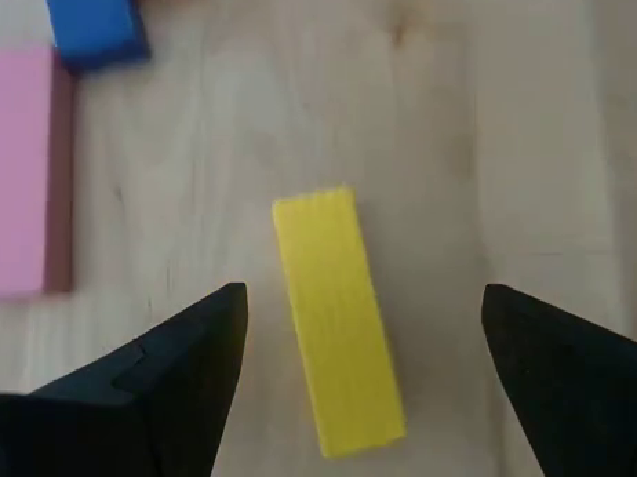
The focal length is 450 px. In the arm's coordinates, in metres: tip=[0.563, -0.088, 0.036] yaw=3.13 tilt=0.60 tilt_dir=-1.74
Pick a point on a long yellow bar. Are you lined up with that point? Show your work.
Long yellow bar: at (337, 319)
Going straight down, the gripper lands at: (353, 315)
Error right in the picture ≈ -0.005 m
Error up in the picture ≈ -0.001 m
Picture right, in the arm's axes = (cos(yaw), sin(yaw)) = (cos(3.13), sin(3.13)) = (-1.000, 0.012)
Picture up, in the arm's axes = (-sin(yaw), cos(yaw)) = (-0.012, -1.000)
Move = error right × picture right + error up × picture up = -0.005 × (-1.000, 0.012) + (-0.001) × (-0.012, -1.000) = (0.005, 0.001) m
Goal = tip + move = (0.563, -0.088) + (0.005, 0.001) = (0.568, -0.087) m
Length of the move = √(0.005² + 0.001²) = 0.005 m
Lined up (within 0.02 m)? 0.005 < 0.02, so yes
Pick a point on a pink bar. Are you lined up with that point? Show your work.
Pink bar: at (8, 174)
Going straight down, the gripper lands at: (353, 315)
Error right in the picture ≈ -0.099 m
Error up in the picture ≈ 0.039 m
Picture right, in the arm's axes = (cos(yaw), sin(yaw)) = (cos(3.13), sin(3.13)) = (-1.000, 0.012)
Picture up, in the arm's axes = (-sin(yaw), cos(yaw)) = (-0.012, -1.000)
Move = error right × picture right + error up × picture up = -0.099 × (-1.000, 0.012) + 0.039 × (-0.012, -1.000) = (0.099, -0.040) m
Goal = tip + move = (0.563, -0.088) + (0.099, -0.040) = (0.662, -0.128) m
Length of the move = √(0.099² + (-0.040)²) = 0.107 m
Lined up (within 0.02 m)? 0.107 ≥ 0.02, so no
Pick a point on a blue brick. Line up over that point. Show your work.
Blue brick: at (94, 19)
Going straight down, the gripper lands at: (353, 315)
Error right in the picture ≈ -0.080 m
Error up in the picture ≈ 0.088 m
Picture right, in the arm's axes = (cos(yaw), sin(yaw)) = (cos(3.13), sin(3.13)) = (-1.000, 0.012)
Picture up, in the arm's axes = (-sin(yaw), cos(yaw)) = (-0.012, -1.000)
Move = error right × picture right + error up × picture up = -0.080 × (-1.000, 0.012) + 0.088 × (-0.012, -1.000) = (0.079, -0.089) m
Goal = tip + move = (0.563, -0.088) + (0.079, -0.089) = (0.642, -0.177) m
Length of the move = √(0.079² + (-0.089)²) = 0.119 m
Already lined up (within 0.02 m)? 0.119 ≥ 0.02, so no
